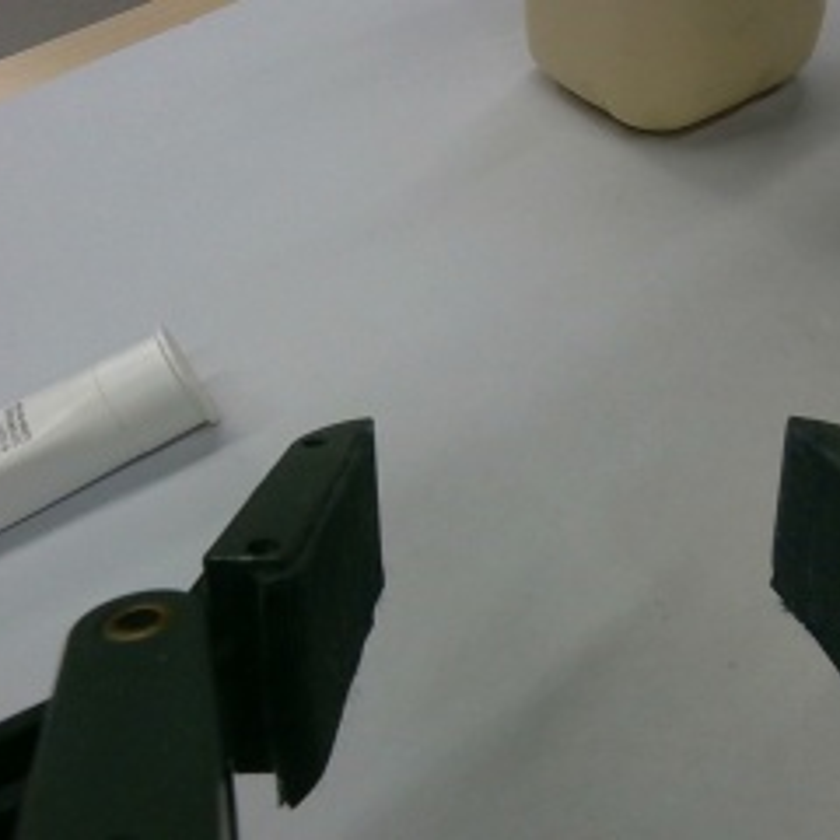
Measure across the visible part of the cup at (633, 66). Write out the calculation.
Actual size ≈ 9.2 cm
Opposite edges: (537, 66), (803, 66)
Size in pixels = 803 - 537 = 266 px
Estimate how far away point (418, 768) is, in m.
0.140
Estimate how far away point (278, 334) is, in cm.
21.5
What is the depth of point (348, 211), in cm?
24.7
